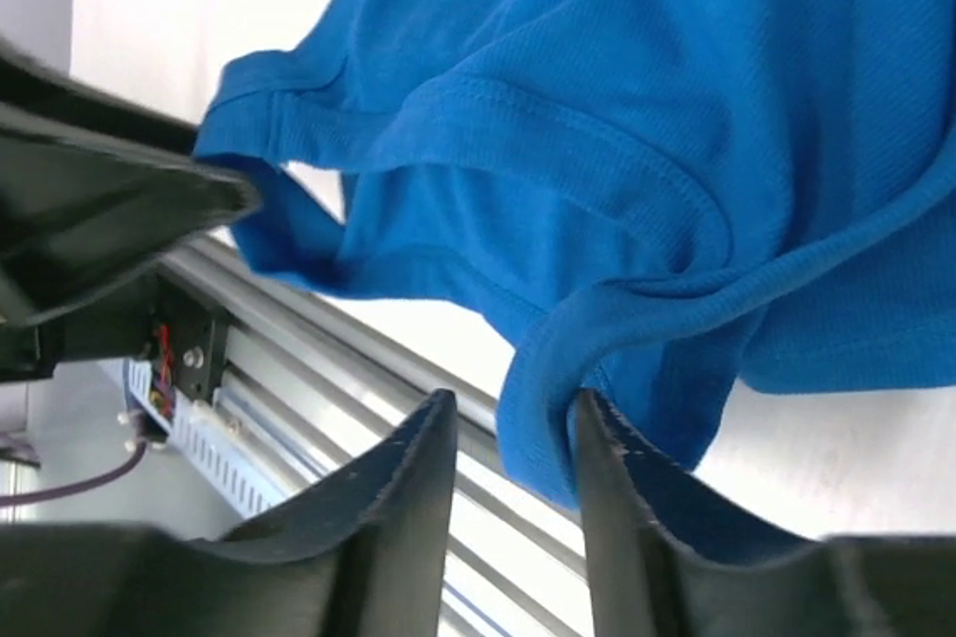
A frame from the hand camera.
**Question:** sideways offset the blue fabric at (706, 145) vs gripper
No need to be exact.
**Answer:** right: 5 centimeters

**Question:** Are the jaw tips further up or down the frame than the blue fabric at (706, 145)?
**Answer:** down

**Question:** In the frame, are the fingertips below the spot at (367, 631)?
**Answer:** no

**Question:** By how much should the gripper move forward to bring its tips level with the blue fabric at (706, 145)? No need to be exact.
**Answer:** around 6 centimeters

